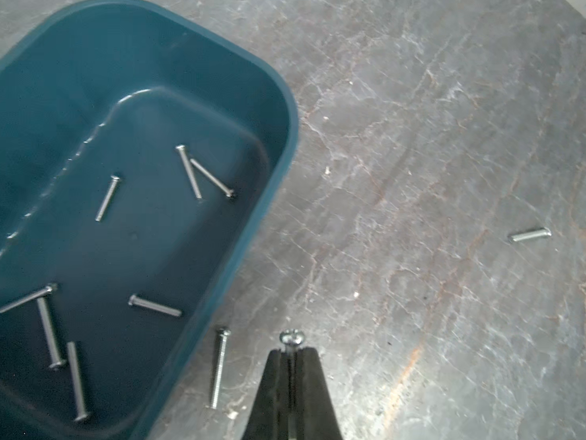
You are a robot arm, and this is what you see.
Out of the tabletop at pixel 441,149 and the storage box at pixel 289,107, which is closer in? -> The storage box.
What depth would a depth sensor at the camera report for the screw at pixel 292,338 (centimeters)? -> 9.6 cm.
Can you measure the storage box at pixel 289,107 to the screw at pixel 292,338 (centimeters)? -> 11.8 cm.
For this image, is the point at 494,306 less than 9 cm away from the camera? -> No.
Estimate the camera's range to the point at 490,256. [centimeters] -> 22.2 cm.
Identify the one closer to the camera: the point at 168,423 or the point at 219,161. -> The point at 168,423.
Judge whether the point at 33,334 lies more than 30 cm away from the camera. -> No.
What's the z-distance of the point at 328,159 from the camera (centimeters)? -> 22.6 cm.
